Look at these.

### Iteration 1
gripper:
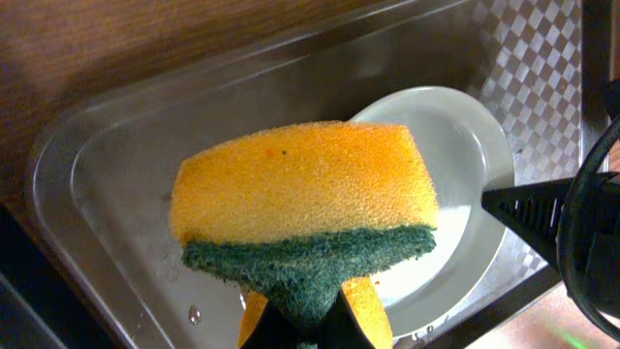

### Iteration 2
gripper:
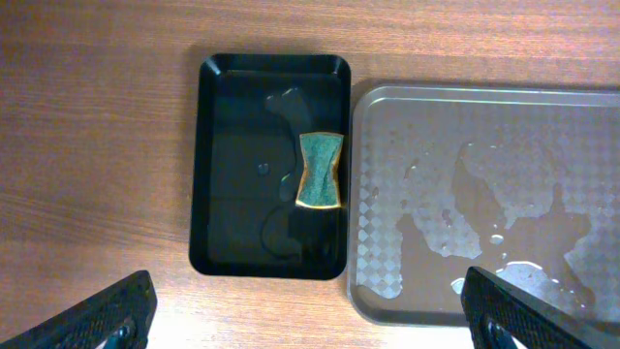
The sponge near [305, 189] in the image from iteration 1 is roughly four centimetres across.
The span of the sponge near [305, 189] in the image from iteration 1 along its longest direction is six centimetres.
